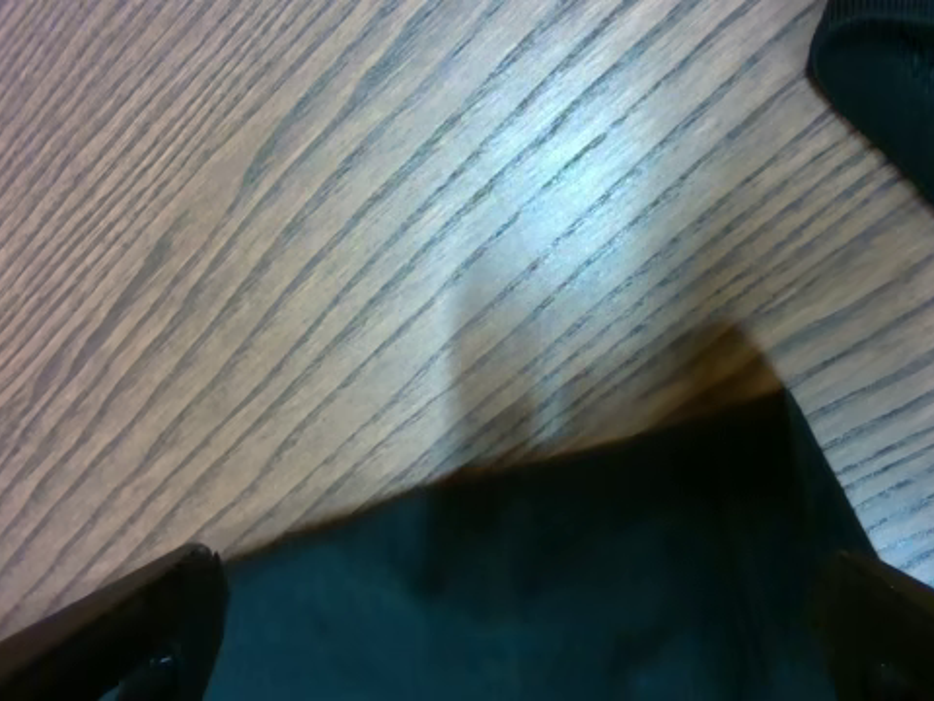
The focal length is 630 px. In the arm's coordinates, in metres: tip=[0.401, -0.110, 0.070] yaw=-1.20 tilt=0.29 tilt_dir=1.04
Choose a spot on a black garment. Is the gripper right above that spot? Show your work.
Black garment: pixel (594, 575)
Going straight down, the gripper lands at: (571, 421)
Gap right in the image: about 0.008 m
Gap up in the image: about -0.043 m
Image right, in the arm's axes = (cos(yaw), sin(yaw)) = (cos(-1.20), sin(-1.20)) = (0.362, -0.932)
Image up, in the arm's axes = (-sin(yaw), cos(yaw)) = (0.932, 0.362)
Move = gap right * image right + gap up * image up = 0.008 * (0.362, -0.932) + (-0.043) * (0.932, 0.362) = (-0.037, -0.023) m
Goal = tip + move = (0.401, -0.110) + (-0.037, -0.023) = (0.364, -0.133) m
Length of the move = sqrt((-0.037)^2 + (-0.023)^2) = 0.044 m
Lined up (within 0.02 m)? 0.044 >= 0.02, so no
